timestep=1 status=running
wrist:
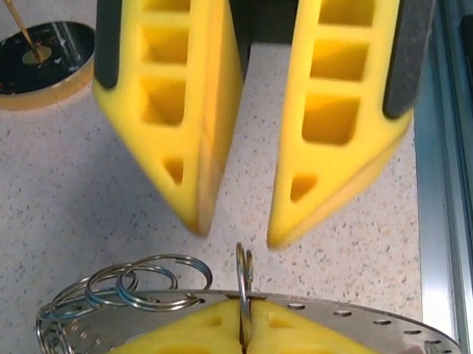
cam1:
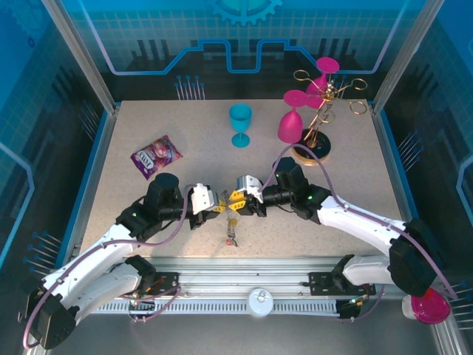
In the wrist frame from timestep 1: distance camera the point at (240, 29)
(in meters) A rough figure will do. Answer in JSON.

{"value_m": 0.12}

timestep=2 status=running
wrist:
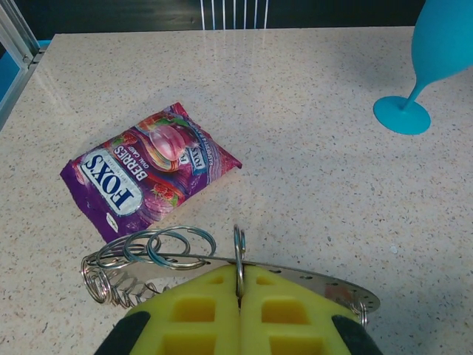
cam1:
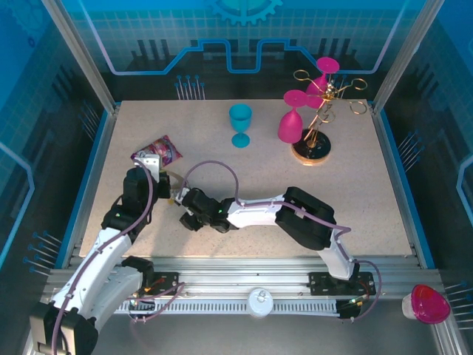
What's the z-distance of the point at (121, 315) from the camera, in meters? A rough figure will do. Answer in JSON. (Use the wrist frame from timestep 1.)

{"value_m": 0.12}

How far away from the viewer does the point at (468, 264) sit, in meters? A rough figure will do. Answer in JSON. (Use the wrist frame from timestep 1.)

{"value_m": 0.29}

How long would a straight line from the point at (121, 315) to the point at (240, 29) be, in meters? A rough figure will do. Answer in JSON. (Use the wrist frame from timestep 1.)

{"value_m": 0.09}

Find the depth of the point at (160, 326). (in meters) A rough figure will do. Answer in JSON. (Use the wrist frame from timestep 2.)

{"value_m": 0.06}

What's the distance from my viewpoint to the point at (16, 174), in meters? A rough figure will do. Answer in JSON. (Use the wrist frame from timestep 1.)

{"value_m": 0.40}

